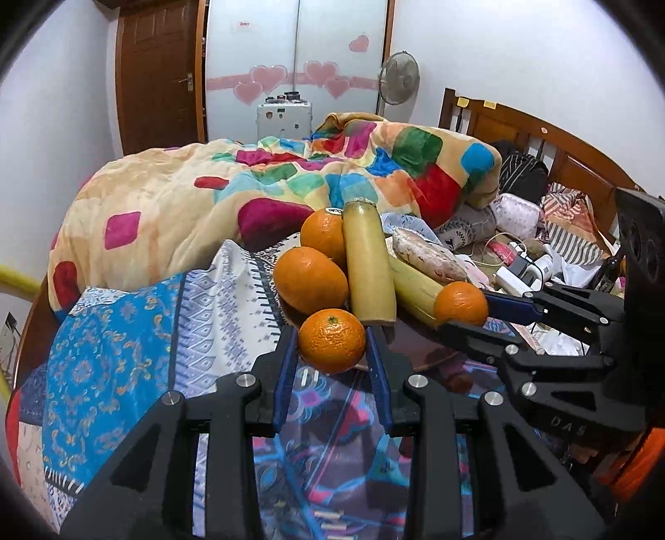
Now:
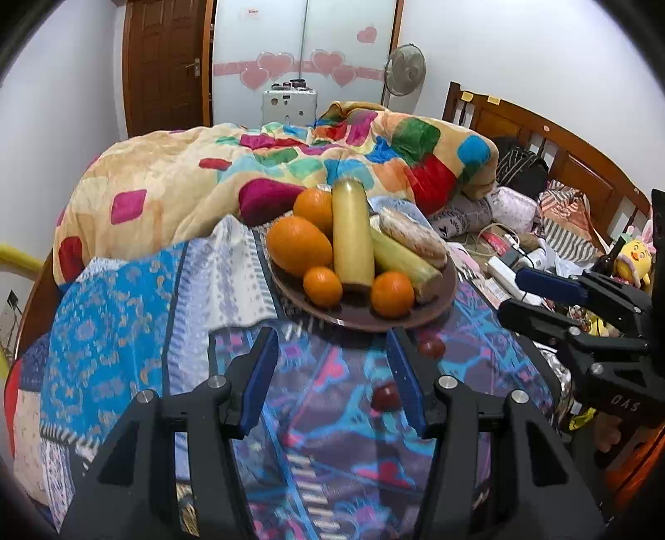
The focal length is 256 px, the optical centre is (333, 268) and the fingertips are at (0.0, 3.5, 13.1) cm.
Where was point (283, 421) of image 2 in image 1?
[306, 476]
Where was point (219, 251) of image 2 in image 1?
[220, 285]
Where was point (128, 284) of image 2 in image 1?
[123, 322]
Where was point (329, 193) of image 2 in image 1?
[339, 217]
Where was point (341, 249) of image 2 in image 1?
[358, 281]
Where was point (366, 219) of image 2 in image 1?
[383, 247]
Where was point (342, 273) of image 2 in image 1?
[361, 310]
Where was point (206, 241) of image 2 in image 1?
[205, 274]
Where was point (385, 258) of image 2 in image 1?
[404, 288]
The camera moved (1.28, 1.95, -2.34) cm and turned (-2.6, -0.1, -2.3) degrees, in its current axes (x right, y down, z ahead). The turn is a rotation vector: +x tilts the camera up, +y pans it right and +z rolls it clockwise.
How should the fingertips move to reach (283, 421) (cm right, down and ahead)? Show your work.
In image 1: (306, 476)
Lens distortion: too large to triangulate
Depth by eye ≈ 14.8 cm
Right of the camera ≈ -3.4 cm
Down from the camera ≈ 10.4 cm
Offset = (right, down, depth) − fingertips = (-3.4, 10.4, 14.8) − (0.0, 3.5, 13.1) = (-3.4, 6.9, 1.7) cm
Between the fingers? no
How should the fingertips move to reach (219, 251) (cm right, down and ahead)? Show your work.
In image 1: (220, 285)
Lens distortion: too large to triangulate
Depth by eye ≈ 25.5 cm
Right of the camera ≈ -12.1 cm
Down from the camera ≈ -1.8 cm
Offset = (right, down, depth) − fingertips = (-12.1, -1.8, 25.5) − (0.0, 3.5, 13.1) = (-12.1, -5.3, 12.4) cm
Between the fingers? no
